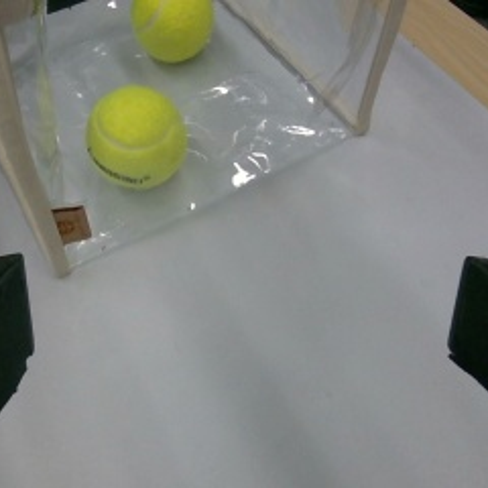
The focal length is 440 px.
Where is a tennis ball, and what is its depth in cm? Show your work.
Location: (135, 127)
Edges: (136, 86), (136, 188)
Size in the image = 188 - 86 = 102 px
Physical size ≈ 6.4 cm
Distance = focal length × physical size / size in the image = 440 × 6.4 / 102 = 27.6 cm
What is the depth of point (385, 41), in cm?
26.9
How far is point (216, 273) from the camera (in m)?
0.28
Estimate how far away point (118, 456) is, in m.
0.24
